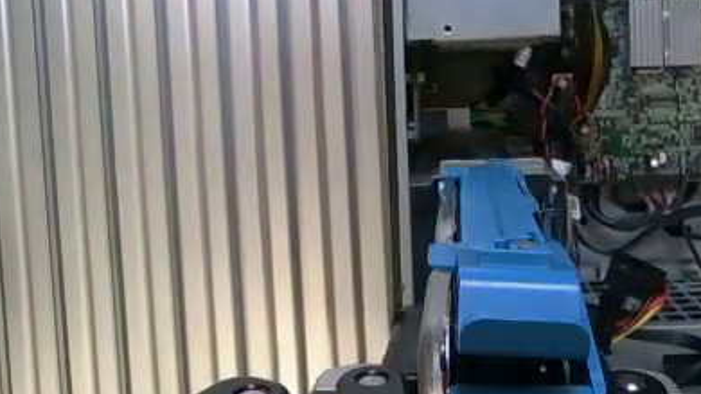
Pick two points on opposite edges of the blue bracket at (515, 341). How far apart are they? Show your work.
Real span ≈ 2.0 cm
Edges: (456, 347), (592, 335)
Span in pixels = √((592 - 456)² + (347 - 335)²) = 137 px
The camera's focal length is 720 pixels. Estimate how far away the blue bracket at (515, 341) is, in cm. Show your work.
Depth = focal length · real span / span in pixels = 720 · 2.0 / 137 = 10.5 cm
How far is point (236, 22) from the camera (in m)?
0.463
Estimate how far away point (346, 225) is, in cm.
47.0
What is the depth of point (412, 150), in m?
0.312
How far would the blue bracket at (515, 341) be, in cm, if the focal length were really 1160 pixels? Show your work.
Depth = focal length · real span / span in pixels = 1160 · 2.0 / 137 = 16.9 cm
